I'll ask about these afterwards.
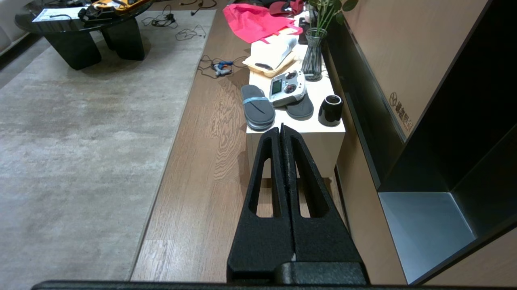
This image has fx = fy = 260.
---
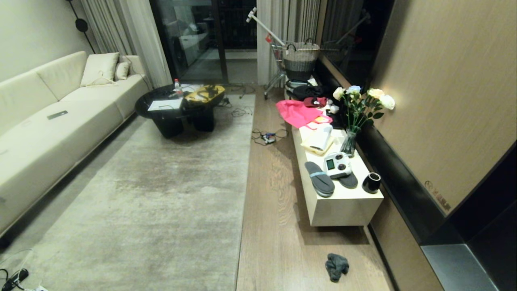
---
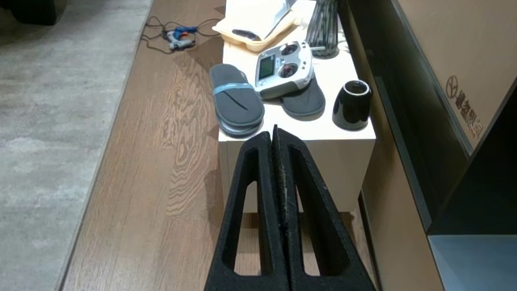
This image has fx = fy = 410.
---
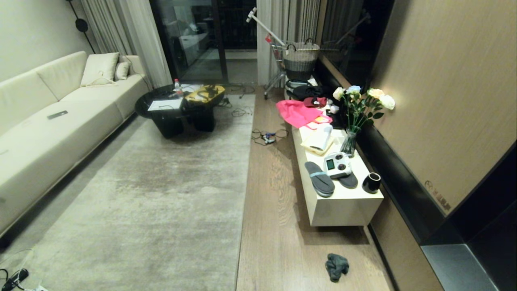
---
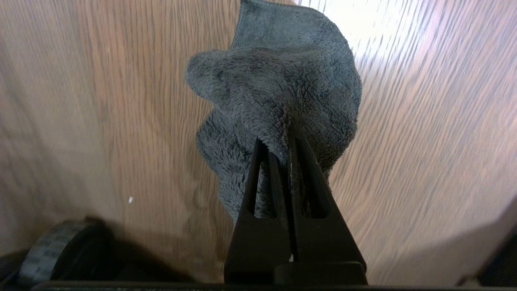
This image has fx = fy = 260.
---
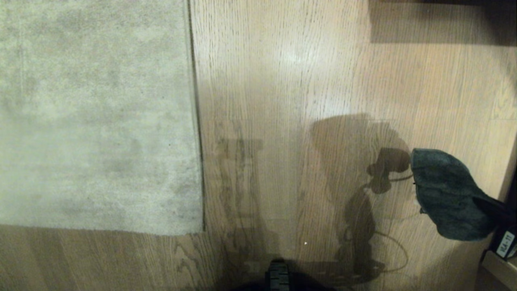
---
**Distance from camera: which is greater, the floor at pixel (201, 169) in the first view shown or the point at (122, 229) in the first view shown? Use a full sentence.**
Between the point at (122, 229) in the first view shown and the floor at pixel (201, 169) in the first view shown, the one that lies farther from the camera is the floor at pixel (201, 169) in the first view shown.

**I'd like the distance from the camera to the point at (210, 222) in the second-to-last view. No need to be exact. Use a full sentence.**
The image puts the point at (210, 222) in the second-to-last view at a depth of 0.5 meters.

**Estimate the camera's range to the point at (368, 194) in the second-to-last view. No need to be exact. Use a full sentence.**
The distance from the camera to the point at (368, 194) in the second-to-last view is 0.4 meters.

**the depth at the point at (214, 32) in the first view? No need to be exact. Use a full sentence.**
Measured from the camera, the point at (214, 32) in the first view is 2.5 meters away.

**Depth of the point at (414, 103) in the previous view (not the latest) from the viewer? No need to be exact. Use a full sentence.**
Along the camera's viewing axis, the point at (414, 103) in the previous view (not the latest) is 0.3 meters out.

